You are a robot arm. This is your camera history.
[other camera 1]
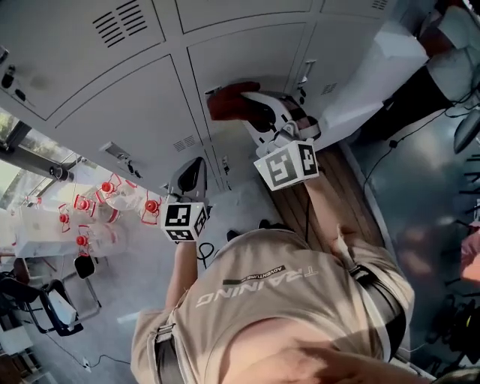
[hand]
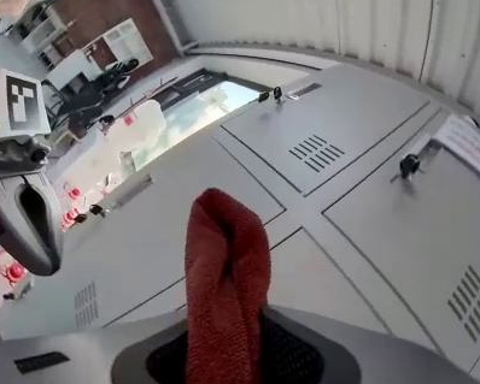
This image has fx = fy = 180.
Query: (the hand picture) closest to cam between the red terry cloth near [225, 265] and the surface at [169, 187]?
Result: the red terry cloth near [225, 265]
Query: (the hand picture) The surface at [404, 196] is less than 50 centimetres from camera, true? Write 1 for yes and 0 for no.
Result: 1
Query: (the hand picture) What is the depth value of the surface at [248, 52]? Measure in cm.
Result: approx. 213.1 centimetres
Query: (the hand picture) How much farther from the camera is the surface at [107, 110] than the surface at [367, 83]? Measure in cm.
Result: approx. 246.3 centimetres
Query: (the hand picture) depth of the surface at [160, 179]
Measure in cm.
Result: approx. 33.9 centimetres
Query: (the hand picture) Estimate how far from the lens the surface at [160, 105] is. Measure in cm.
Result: approx. 262.4 centimetres
